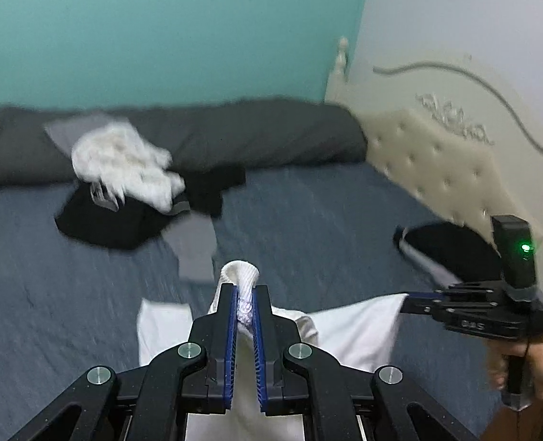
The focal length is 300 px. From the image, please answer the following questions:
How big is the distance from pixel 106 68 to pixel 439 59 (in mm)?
1228

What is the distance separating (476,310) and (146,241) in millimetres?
651

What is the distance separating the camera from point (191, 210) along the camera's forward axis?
775 mm

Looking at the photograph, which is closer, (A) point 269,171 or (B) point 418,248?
(B) point 418,248

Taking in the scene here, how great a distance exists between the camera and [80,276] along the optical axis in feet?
1.696

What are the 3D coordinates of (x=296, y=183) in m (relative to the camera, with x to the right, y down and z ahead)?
(0.088, -0.130, 1.034)

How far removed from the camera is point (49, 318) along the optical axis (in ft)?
1.361

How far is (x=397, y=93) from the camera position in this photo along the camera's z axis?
3.470 ft

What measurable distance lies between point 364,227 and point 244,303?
83.0 cm

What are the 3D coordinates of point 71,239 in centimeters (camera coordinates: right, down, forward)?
(-47.6, 4.8, 58.9)

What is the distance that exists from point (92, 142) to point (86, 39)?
443 mm

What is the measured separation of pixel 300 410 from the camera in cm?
6.6

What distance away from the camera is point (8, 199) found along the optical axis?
612 mm

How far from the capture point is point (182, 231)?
27.89 inches

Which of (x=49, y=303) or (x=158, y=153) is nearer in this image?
(x=49, y=303)

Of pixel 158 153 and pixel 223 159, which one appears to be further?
pixel 223 159

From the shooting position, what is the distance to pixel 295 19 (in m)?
1.076
